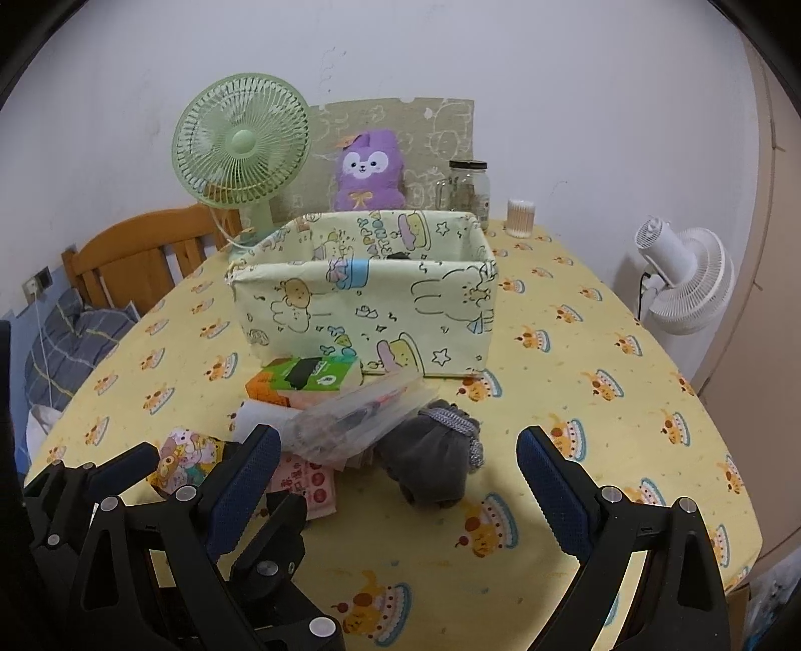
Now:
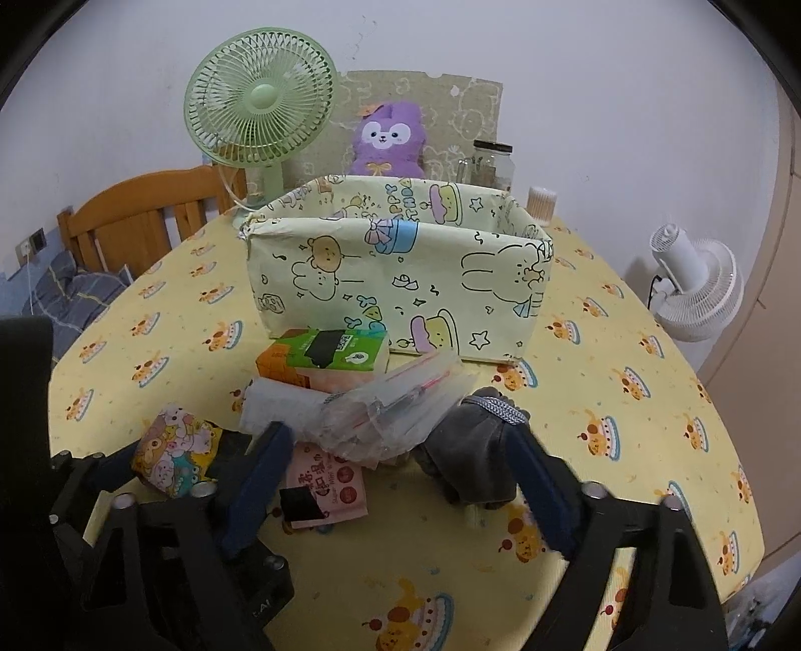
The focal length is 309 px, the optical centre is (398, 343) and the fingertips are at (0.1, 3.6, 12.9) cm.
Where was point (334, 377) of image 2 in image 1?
[308, 397]
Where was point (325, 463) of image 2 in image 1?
[303, 470]
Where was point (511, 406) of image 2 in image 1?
[457, 416]
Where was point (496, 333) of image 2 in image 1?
[455, 349]
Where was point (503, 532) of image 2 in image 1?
[460, 529]
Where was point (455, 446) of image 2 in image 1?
[405, 453]
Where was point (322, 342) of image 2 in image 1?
[300, 368]
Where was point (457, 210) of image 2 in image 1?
[425, 236]
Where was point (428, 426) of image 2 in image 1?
[376, 434]
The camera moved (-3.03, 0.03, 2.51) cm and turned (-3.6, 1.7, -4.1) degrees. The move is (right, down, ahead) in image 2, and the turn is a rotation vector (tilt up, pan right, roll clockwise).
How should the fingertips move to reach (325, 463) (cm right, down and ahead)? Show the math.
Match in image 1: (303, 470)
Lens distortion: too large to triangulate
Depth by eye ≈ 14.4 cm
Right of the camera ≈ -3.7 cm
Down from the camera ≈ 6.0 cm
From the fingertips = (right, down, depth) - fingertips = (-3.7, 6.0, 14.4) - (0.1, 3.6, 12.9) = (-3.8, 2.4, 1.5) cm
Between the fingers? no
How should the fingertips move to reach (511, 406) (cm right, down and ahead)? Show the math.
Match in image 1: (457, 416)
Lens distortion: small
Without the rotation = (457, 416) rotated by (3.6, -1.7, 4.1) degrees = (442, 399)
Shift in x = 442 - 511 = -69 px
Pixels from centre = 442 - 398 = 44 px
Depth = (focal length × move right - pixels from centre × move ahead) / shift = (309 × (-3.03) - 44 × 2.51) / (-69) = (-936.27 - 110.44) / (-69) = -1046.71 / (-69) = 15.2 cm
Right of the camera ≈ 5.9 cm
Down from the camera ≈ 3.3 cm
From the fingertips = (right, down, depth) - fingertips = (5.9, 3.3, 15.2) - (0.1, 3.6, 12.9) = (5.8, -0.3, 2.3) cm
Between the fingers? no
